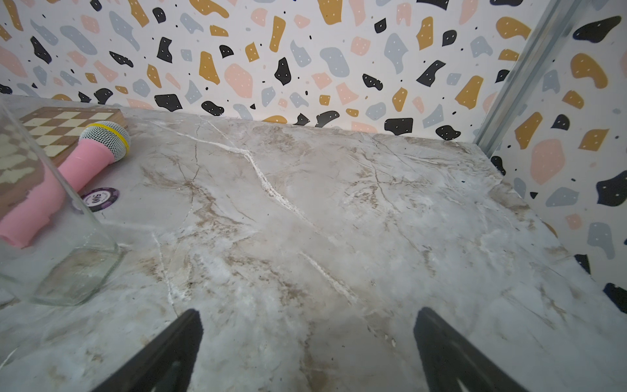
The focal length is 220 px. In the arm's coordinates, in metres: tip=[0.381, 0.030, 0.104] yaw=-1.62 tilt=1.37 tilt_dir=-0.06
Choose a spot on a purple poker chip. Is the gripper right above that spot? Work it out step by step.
Purple poker chip: at (101, 198)
Going straight down, the gripper lands at: (302, 383)
Offset right in the image ≈ -0.245 m
Offset up in the image ≈ 0.158 m
Image right, in the arm's axes = (cos(yaw), sin(yaw)) = (cos(-1.62), sin(-1.62)) = (-0.049, -0.999)
Image up, in the arm's axes = (-sin(yaw), cos(yaw)) = (0.999, -0.049)
Move = offset right × image right + offset up × image up = -0.245 × (-0.049, -0.999) + 0.158 × (0.999, -0.049) = (0.170, 0.237) m
Goal = tip + move = (0.381, 0.030) + (0.170, 0.237) = (0.551, 0.267) m
Length of the move = √(0.170² + 0.237²) = 0.292 m
Lined up (within 0.02 m)? 0.292 ≥ 0.02, so no
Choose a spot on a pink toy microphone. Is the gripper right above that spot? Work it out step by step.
Pink toy microphone: at (103, 146)
Going straight down, the gripper lands at: (302, 383)
Offset right in the image ≈ -0.266 m
Offset up in the image ≈ 0.214 m
Image right, in the arm's axes = (cos(yaw), sin(yaw)) = (cos(-1.62), sin(-1.62)) = (-0.049, -0.999)
Image up, in the arm's axes = (-sin(yaw), cos(yaw)) = (0.999, -0.049)
Move = offset right × image right + offset up × image up = -0.266 × (-0.049, -0.999) + 0.214 × (0.999, -0.049) = (0.227, 0.255) m
Goal = tip + move = (0.381, 0.030) + (0.227, 0.255) = (0.608, 0.285) m
Length of the move = √(0.227² + 0.255²) = 0.341 m
Lined up (within 0.02 m)? 0.341 ≥ 0.02, so no
